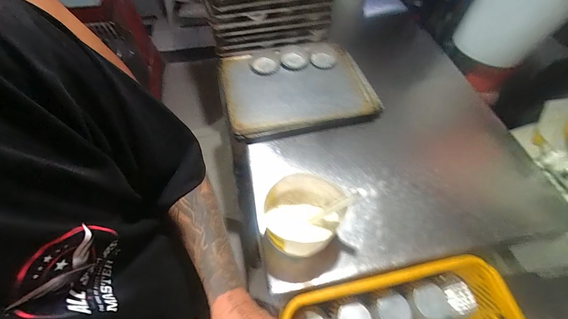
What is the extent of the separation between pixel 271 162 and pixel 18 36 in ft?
3.155

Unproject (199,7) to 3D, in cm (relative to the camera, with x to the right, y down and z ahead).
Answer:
(-73.4, -132.2, 216.3)

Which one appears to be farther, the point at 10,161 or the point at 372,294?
the point at 372,294

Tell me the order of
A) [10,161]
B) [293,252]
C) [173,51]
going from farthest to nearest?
1. [173,51]
2. [293,252]
3. [10,161]

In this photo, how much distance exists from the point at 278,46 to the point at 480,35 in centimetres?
88.0

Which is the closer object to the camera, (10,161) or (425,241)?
(10,161)

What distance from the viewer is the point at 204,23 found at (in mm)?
2164

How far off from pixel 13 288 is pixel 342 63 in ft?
3.059

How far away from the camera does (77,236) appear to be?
208 mm

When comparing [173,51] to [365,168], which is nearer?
[365,168]

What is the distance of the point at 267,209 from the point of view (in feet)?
1.959

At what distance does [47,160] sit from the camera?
185mm

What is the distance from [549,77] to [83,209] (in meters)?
1.790

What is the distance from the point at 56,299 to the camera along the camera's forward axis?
8.30 inches

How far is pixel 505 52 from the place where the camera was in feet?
3.446

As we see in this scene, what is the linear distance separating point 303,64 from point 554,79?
1.256 m

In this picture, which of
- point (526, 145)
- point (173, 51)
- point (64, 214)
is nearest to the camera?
point (64, 214)

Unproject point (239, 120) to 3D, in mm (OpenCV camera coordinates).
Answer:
(-134, -117, 741)

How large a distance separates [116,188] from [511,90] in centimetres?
176.5

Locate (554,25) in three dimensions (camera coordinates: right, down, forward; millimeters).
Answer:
(985, -488, 904)

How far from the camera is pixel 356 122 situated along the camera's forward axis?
80.7 cm

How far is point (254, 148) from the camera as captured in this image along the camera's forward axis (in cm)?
109.3

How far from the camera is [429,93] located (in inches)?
39.21
